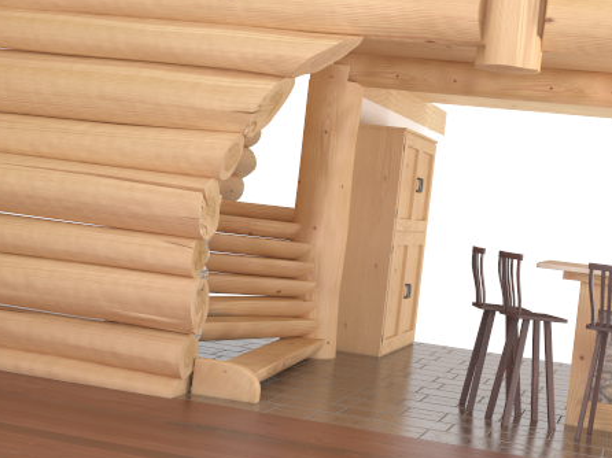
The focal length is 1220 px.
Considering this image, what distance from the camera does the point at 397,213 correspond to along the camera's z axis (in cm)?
1271

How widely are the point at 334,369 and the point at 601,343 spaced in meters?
2.89

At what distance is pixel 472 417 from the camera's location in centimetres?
956

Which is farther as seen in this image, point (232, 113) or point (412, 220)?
point (412, 220)

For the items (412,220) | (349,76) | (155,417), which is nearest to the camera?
(155,417)

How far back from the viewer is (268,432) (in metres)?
8.01

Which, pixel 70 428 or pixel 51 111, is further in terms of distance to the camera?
pixel 51 111

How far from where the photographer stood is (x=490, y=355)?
1400 cm

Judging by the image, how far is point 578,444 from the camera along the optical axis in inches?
350

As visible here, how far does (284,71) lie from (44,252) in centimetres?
230

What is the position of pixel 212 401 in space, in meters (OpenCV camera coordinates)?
(-0.69, 1.26, 8.95)

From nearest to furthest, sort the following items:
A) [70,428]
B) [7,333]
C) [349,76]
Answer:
[70,428] < [7,333] < [349,76]

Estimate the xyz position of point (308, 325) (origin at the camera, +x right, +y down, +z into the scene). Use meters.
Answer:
(0.02, 0.93, 11.74)

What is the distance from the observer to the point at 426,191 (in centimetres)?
1429

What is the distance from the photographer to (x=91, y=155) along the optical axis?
9.22 metres

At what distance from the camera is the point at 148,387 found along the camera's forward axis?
8.91 metres

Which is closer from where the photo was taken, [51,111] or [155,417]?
[155,417]

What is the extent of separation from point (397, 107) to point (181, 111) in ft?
20.5

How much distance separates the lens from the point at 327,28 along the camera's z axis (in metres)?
8.69

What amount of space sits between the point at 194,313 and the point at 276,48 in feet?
6.59

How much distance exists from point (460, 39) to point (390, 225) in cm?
446

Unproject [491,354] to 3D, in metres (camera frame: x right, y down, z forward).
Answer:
(2.15, 1.45, 14.16)

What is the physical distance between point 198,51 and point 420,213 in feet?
18.9
